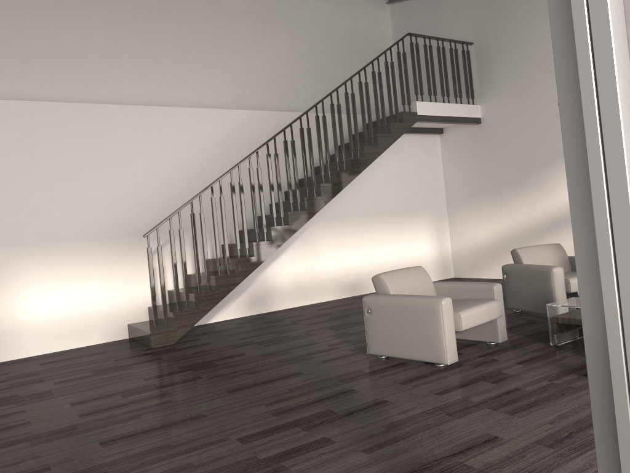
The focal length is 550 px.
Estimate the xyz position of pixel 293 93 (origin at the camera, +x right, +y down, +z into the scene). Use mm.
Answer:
(-379, -2178, 9736)

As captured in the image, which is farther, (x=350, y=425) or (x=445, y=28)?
(x=445, y=28)

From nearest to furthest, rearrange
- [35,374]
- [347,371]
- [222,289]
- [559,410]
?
[559,410], [347,371], [35,374], [222,289]

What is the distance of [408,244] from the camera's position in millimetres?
9626

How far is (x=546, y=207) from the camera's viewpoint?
848cm

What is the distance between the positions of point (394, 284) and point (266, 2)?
6635 millimetres

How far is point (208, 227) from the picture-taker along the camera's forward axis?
7.62m

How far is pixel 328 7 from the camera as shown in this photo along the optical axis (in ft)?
33.8

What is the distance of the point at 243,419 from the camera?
346 centimetres

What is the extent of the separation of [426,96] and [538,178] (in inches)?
114

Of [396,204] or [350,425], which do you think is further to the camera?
[396,204]

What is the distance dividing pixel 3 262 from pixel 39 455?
3.73 m

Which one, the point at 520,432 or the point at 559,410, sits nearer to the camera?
the point at 520,432

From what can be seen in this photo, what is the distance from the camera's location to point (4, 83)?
726 centimetres

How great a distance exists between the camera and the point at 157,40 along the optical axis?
8437 mm

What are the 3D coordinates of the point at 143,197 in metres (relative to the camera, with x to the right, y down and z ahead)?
(-2.26, -0.24, 7.15)

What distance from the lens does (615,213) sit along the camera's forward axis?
3.43 ft

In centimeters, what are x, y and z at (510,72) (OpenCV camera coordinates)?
(317, -232, 885)

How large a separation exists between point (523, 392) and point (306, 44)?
789cm

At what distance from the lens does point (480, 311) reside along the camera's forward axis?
14.4ft

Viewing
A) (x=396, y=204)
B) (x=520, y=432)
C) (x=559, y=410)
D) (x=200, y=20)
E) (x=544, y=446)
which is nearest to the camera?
(x=544, y=446)

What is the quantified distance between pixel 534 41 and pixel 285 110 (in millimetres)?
4180

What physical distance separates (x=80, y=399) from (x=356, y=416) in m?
2.32
